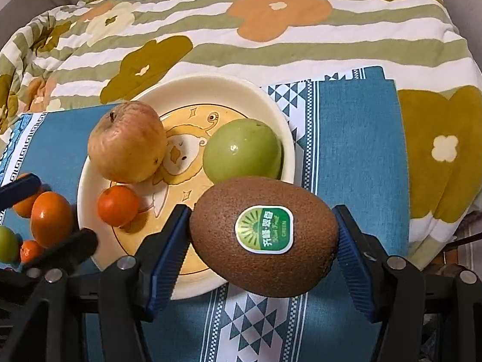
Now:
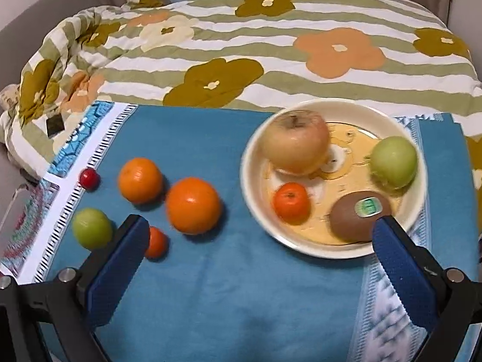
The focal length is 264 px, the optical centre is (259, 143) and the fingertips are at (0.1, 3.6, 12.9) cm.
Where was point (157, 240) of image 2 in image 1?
[34, 252]
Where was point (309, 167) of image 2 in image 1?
[134, 171]
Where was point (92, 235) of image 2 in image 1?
[0, 250]
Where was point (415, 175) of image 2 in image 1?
[280, 166]
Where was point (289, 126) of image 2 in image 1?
[107, 127]
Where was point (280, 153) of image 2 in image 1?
[97, 160]
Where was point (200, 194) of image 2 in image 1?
[48, 209]
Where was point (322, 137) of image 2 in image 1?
[134, 136]
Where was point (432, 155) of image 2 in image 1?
[341, 128]
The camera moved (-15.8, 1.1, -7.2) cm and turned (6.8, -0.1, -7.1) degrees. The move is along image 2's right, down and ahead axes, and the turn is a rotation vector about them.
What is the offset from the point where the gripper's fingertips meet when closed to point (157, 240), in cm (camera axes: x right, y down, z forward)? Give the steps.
In image 1: (34, 252)
Lens distortion: too large to triangulate
Depth by eye: about 25.2 cm
Right of the camera: about -10.9 cm
Down from the camera: about 10.2 cm
Offset = (right, down, depth) - fingertips = (-10.9, 10.2, 25.2) - (0.1, 3.6, 12.9) = (-11.0, 6.6, 12.3) cm
If I closed now, would that point be between the fingertips? no
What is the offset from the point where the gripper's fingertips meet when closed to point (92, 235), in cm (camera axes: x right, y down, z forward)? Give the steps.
In image 1: (0, 250)
Lens distortion: too large to triangulate
Depth by eye: about 24.7 cm
Right of the camera: about -19.4 cm
Down from the camera: about 10.6 cm
Offset = (right, down, depth) - fingertips = (-19.4, 10.6, 24.7) - (0.1, 3.6, 12.9) = (-19.5, 7.0, 11.8) cm
If I closed now, would that point be between the fingertips? no
